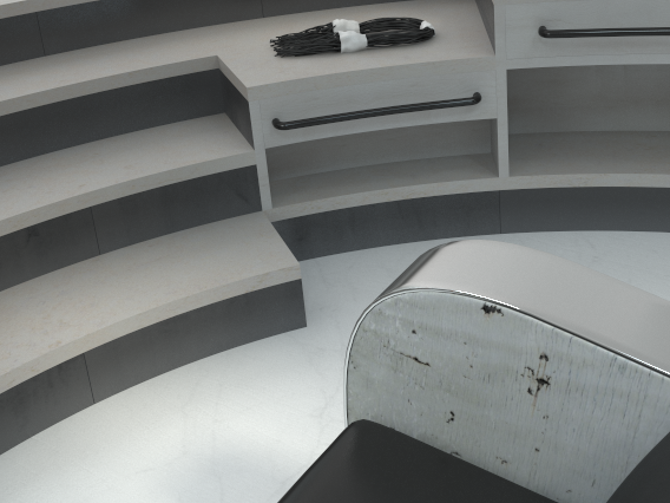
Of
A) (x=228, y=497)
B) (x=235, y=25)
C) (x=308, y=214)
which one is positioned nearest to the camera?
(x=228, y=497)

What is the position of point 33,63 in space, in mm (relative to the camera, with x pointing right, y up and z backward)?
(-879, 549, -3039)

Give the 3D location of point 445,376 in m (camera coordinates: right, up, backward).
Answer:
(0.15, -0.17, -1.42)

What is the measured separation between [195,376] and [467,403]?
3.74 ft

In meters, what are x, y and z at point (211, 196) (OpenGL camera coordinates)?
(-0.32, 0.14, -2.74)

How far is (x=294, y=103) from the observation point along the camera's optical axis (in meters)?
2.70

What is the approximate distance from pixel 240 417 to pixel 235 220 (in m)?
0.66

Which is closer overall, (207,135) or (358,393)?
(358,393)

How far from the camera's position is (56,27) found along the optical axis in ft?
10.1

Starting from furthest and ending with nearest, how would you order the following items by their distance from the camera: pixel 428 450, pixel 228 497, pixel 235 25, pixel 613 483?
1. pixel 235 25
2. pixel 228 497
3. pixel 428 450
4. pixel 613 483

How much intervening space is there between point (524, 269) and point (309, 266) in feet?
4.99

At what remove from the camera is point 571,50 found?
106 inches

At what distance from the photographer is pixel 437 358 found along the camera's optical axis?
1412 mm

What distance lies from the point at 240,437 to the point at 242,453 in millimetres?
56

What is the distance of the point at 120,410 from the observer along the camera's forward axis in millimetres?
2342

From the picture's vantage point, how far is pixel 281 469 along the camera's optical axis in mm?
2108

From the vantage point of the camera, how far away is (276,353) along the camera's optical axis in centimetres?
249

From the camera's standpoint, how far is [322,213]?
2.86 meters

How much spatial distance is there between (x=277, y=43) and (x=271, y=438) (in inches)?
47.9

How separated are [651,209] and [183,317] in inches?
51.5

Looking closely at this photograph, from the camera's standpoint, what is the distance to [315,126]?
2.75 metres

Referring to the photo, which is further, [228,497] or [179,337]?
[179,337]

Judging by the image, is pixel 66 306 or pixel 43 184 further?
pixel 43 184
